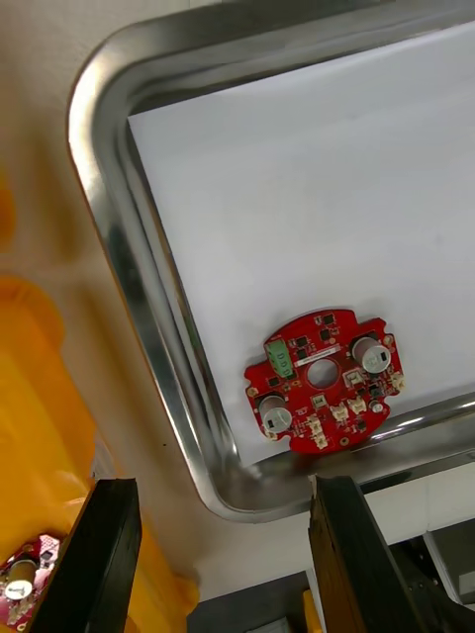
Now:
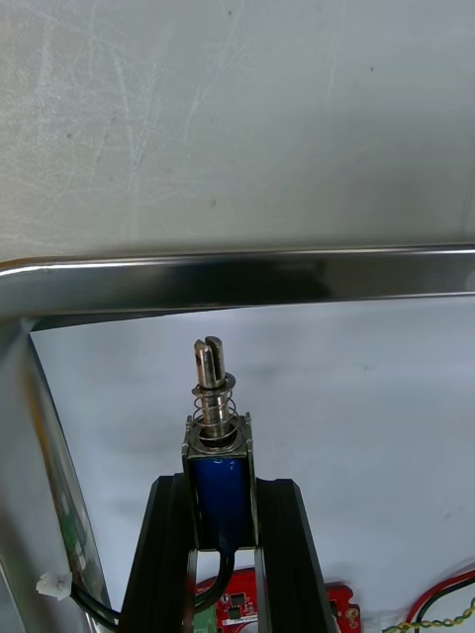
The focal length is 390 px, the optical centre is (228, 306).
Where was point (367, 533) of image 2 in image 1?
[386, 267]
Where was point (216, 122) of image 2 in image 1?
out of view
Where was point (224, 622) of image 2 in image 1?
[295, 364]
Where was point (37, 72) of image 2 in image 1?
out of view
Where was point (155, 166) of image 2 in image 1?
out of view
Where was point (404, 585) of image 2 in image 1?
[423, 313]
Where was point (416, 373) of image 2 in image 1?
[391, 114]
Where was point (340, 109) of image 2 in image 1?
out of view
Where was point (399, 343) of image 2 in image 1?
[374, 90]
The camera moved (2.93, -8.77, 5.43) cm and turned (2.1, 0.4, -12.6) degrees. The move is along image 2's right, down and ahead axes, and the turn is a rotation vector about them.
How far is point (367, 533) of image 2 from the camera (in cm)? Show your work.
Same point in image 1: (386, 267)
Lens distortion: small
Corrected for the turn = (386, 267) rotated by (-2.1, -0.4, 12.6) degrees = (386, 316)
Disparity in y = 316 - 533 = -217 px
Pixels from centre = 316 - 306 = 10 px
Depth = (focal length · move down - pixels from centre · move ahead) / disparity = (390 · (-8.77) - 10 · 5.43) / (-217) = (-3420.3 - 54.3) / (-217) = -3474.6 / (-217) = 16.0 cm
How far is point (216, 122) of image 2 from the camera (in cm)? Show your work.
Same point in image 1: out of view, so can't triangulate
Depth by eye ≈ 10.0 cm
